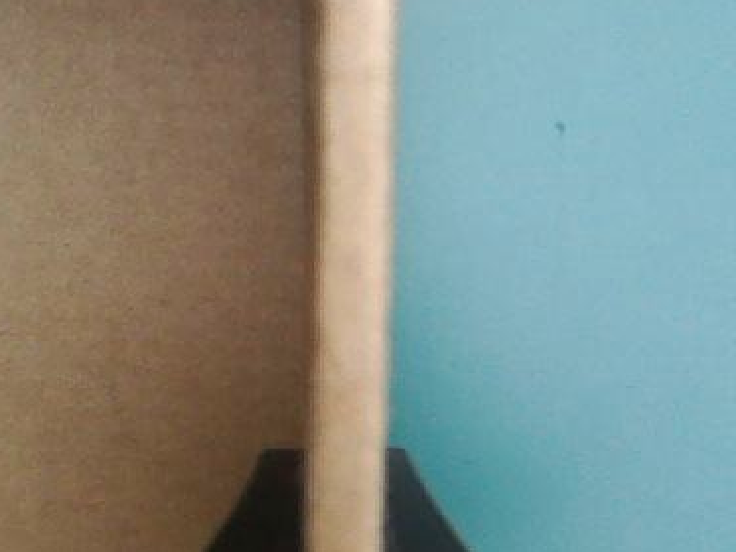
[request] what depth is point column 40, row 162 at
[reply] 16.1 cm
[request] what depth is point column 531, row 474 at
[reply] 20.1 cm
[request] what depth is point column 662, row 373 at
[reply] 20.2 cm
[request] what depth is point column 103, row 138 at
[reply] 16.2 cm
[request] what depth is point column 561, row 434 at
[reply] 20.1 cm
